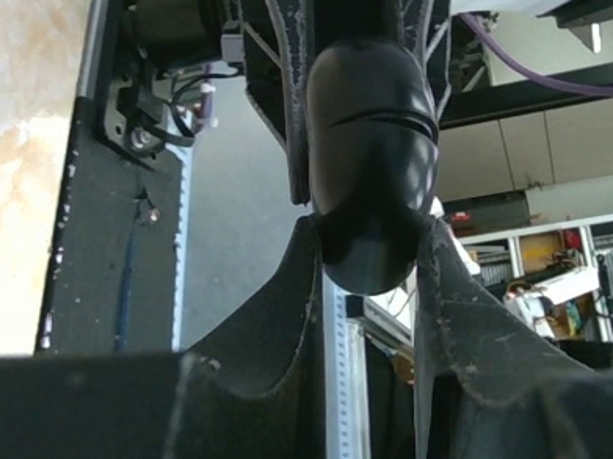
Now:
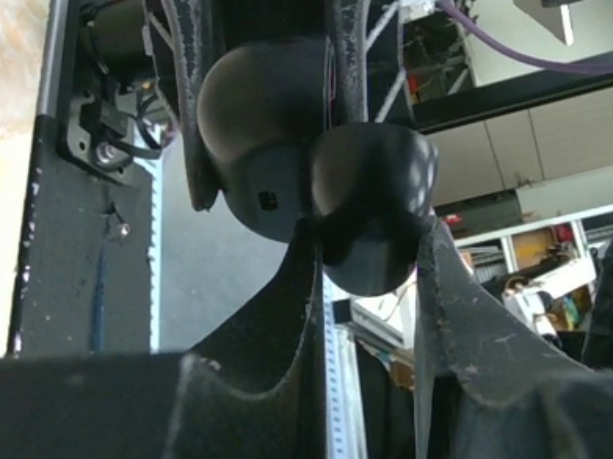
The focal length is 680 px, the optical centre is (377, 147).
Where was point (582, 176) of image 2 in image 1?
[593, 181]
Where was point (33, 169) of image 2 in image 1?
[70, 151]
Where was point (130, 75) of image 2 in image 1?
[168, 62]
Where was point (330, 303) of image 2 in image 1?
[339, 298]
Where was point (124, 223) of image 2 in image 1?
[154, 208]
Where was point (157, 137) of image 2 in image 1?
[189, 124]
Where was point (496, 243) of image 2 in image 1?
[502, 243]
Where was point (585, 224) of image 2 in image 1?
[594, 231]
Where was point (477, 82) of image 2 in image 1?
[493, 81]
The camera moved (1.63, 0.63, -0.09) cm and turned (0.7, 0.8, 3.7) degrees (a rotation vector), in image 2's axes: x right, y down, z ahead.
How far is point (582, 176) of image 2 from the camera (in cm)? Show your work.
Match in image 1: (593, 181)
Lens distortion: small
Without the rotation = (593, 181) rotated by (-0.7, -0.8, -3.7) degrees = (585, 176)
Shift in x = 585 - 582 = 3 px, too small to triangulate
Depth by eye: about 457.9 cm
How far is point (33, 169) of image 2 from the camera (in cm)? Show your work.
Match in image 1: (70, 151)
Lens distortion: small
Without the rotation = (70, 151) rotated by (-0.7, -0.8, -3.7) degrees = (60, 180)
Shift in x = 60 - 33 = 27 px
Pixels from centre = 60 - 377 = -317 px
Depth = (focal length * move right - pixels from centre * move ahead) / shift = (680 * 1.63 - (-317) * (-0.09)) / 27 = (1108.4 - 28.53) / 27 = 1079.87 / 27 = 40.0 cm
